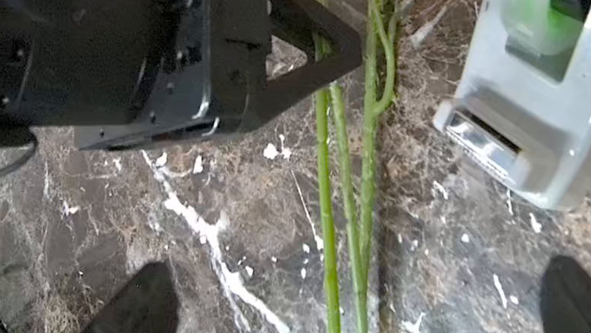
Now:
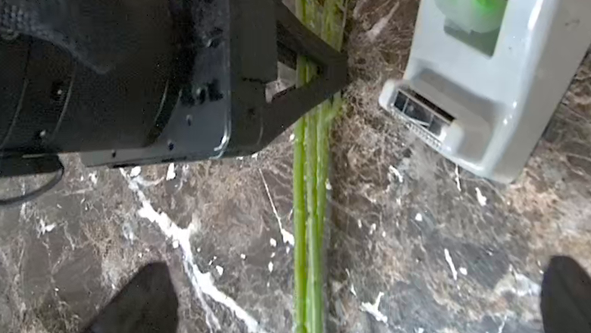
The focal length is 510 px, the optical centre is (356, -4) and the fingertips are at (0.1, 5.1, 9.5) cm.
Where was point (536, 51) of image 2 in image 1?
out of view
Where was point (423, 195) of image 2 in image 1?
[471, 215]
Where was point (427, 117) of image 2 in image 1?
[487, 143]
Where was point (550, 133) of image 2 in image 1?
out of view
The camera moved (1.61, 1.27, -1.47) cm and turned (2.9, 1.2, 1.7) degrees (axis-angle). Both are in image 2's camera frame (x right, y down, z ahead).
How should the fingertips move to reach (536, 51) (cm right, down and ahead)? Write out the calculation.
Same point in image 1: out of view, so can't triangulate
Depth by eye ≈ 17.0 cm
Right of the camera = (x − centre x) × depth / focal length = (536 − 356) × 17.0 / 510 = 6.0 cm
Down from the camera = (y − centre y) × depth / focal length = (51 − (-4)) × 17.0 / 510 = 1.8 cm
From the fingertips = (right, down, depth) − fingertips = (6.0, 1.8, 17.0) − (0.1, 5.1, 9.5) = (5.9, -3.3, 7.5) cm
Would the fingertips close on that exact spot? no
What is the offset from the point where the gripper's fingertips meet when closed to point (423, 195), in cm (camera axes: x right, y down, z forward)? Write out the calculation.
Same point in image 1: (471, 215)
Lens distortion: small
Corrected for the turn = (471, 215) rotated by (-2.9, -1.2, -1.7) degrees = (469, 242)
Disparity in y = 242 − 195 = 47 px
Pixels from centre = 242 − (-4) = 246 px
Depth = (focal length × move down − pixels from centre × move ahead) / disparity = (510 × 1.27 − 246 × (-1.47)) / 47 = (647.7 − (-361.62)) / 47 = 1009.32 / 47 = 21.5 cm
Right of the camera ≈ 2.9 cm
Down from the camera ≈ 7.8 cm
From the fingertips = (right, down, depth) − fingertips = (2.9, 7.8, 21.5) − (0.1, 5.1, 9.5) = (2.8, 2.7, 12.0) cm
Would the fingertips close on that exact spot? no
